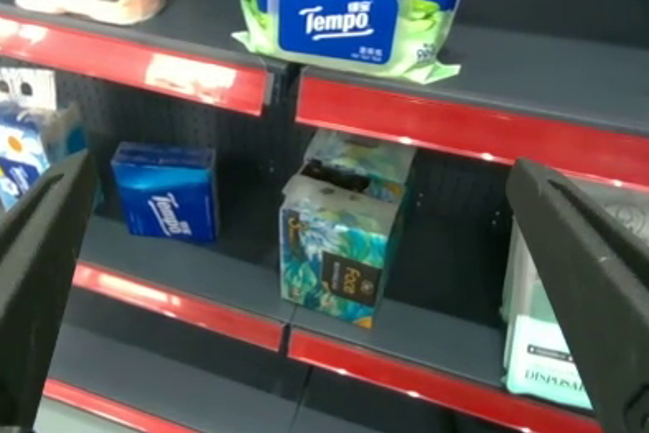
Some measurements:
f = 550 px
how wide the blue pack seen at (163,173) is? ~5.9 inches.
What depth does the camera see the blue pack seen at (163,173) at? ~30.7 inches.
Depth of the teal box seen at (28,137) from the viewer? ~30.6 inches.
